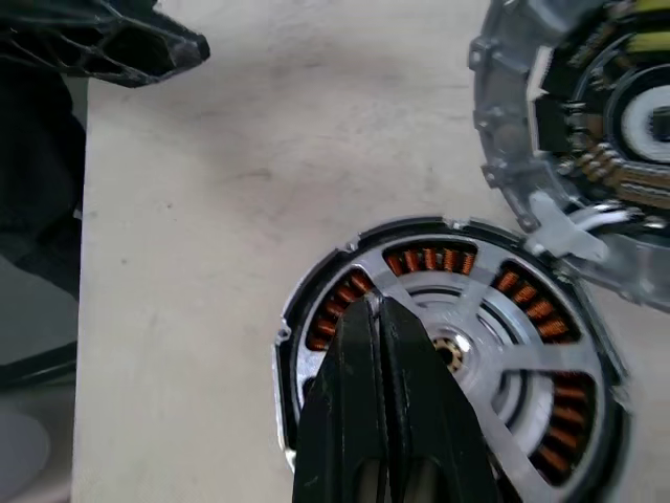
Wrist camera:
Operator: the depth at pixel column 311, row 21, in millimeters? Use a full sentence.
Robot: Seen from the camera, pixel column 311, row 21 lies at a depth of 229 mm.
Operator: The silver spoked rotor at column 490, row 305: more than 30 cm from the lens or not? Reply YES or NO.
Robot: NO
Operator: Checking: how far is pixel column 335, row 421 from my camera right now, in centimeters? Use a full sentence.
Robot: The depth of pixel column 335, row 421 is 6.4 cm.
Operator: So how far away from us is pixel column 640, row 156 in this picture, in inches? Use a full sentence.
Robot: Measured from the camera, pixel column 640, row 156 is 3.5 in away.
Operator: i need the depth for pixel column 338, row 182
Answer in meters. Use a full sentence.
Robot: Seen from the camera, pixel column 338, row 182 lies at a depth of 0.171 m.
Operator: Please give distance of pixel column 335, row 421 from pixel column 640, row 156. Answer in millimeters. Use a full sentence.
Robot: The Euclidean distance from pixel column 335, row 421 to pixel column 640, row 156 measures 86 mm.
